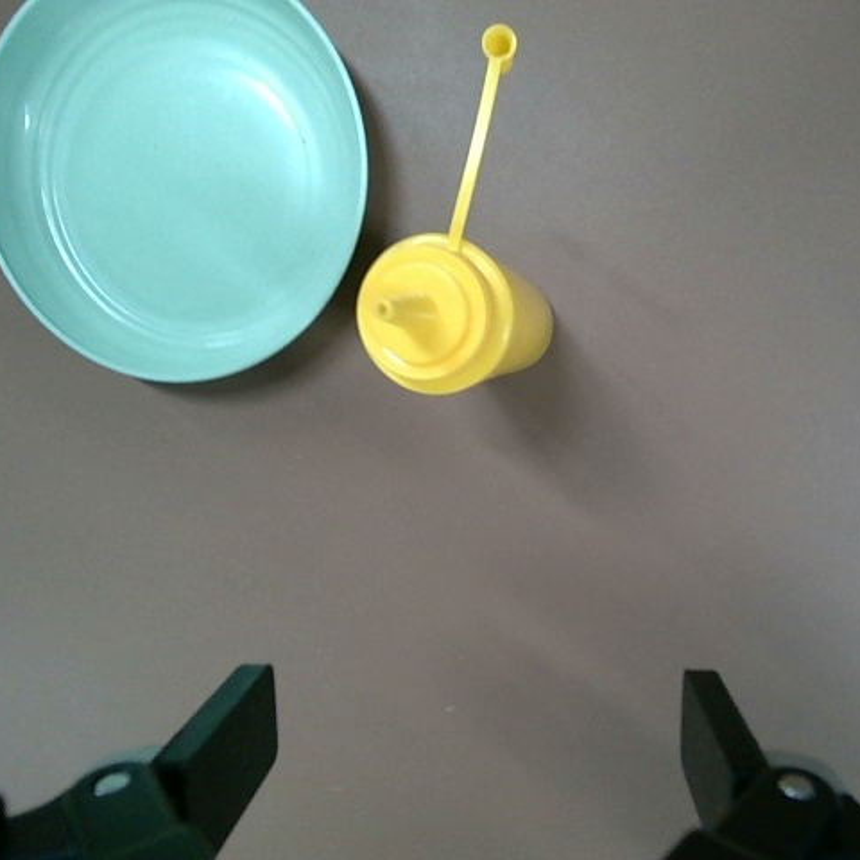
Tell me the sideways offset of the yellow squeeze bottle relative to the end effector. 1.2 cm to the left
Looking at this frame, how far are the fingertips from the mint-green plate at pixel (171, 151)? 32.0 cm
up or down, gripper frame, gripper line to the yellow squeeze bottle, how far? 8.7 cm up
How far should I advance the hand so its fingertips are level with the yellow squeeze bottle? 3.8 cm
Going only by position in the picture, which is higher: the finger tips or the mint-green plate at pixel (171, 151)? the mint-green plate at pixel (171, 151)
